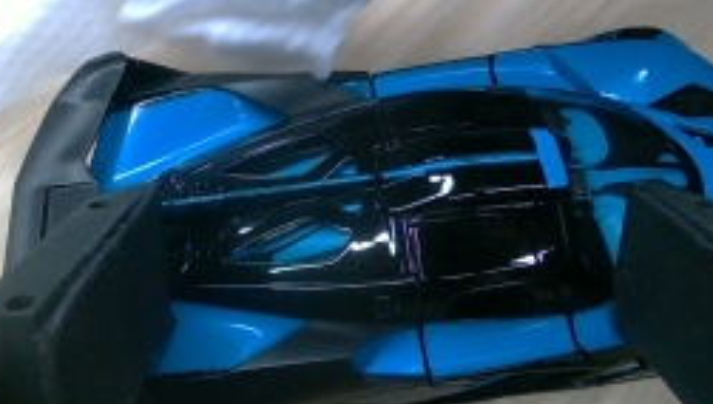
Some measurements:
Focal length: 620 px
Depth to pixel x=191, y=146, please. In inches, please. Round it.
4in.
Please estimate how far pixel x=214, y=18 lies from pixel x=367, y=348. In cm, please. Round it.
6cm.
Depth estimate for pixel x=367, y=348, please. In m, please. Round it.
0.09m.
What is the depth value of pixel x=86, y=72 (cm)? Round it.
10cm.
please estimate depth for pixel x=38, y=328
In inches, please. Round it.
2in.
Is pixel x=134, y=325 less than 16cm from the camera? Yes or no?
Yes.
